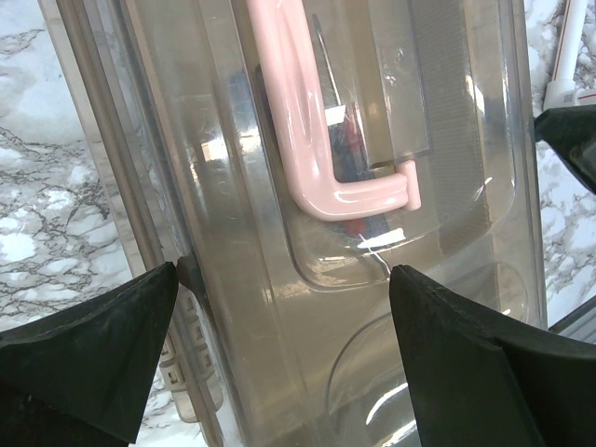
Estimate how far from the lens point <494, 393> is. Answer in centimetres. 6.9
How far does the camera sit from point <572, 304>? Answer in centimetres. 62.0
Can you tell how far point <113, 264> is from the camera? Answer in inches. 11.8
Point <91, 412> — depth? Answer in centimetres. 8.6
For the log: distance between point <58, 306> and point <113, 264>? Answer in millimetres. 51
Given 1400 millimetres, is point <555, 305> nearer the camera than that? Yes
